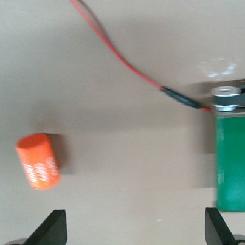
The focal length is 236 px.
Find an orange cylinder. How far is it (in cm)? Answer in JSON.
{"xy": [38, 160], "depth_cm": 35.7}
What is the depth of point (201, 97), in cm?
32.4
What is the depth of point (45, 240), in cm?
12.1
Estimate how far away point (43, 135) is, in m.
0.373
